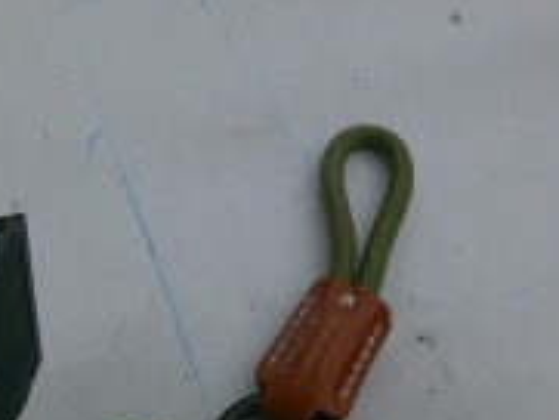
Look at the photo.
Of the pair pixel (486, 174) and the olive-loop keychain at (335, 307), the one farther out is pixel (486, 174).
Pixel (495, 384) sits 6.8 inches from the camera.
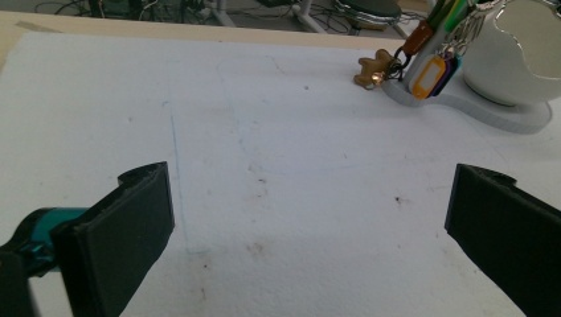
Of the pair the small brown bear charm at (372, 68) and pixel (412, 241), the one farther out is the small brown bear charm at (372, 68).
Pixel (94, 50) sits 11.2 inches from the camera.
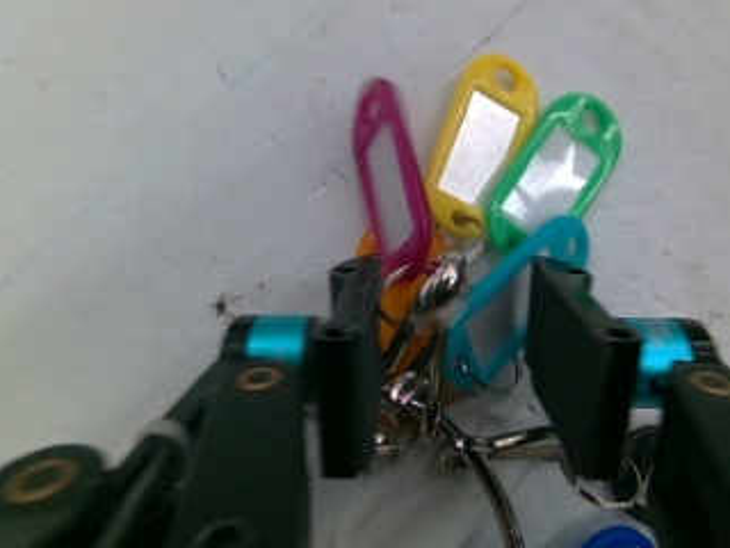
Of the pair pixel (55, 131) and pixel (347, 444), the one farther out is pixel (55, 131).
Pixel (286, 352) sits 3.0 inches from the camera.
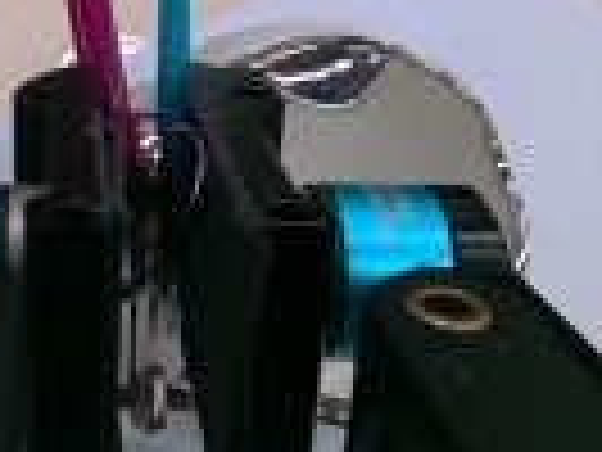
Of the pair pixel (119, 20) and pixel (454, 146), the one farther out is pixel (119, 20).
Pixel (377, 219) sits 3.5 inches from the camera.
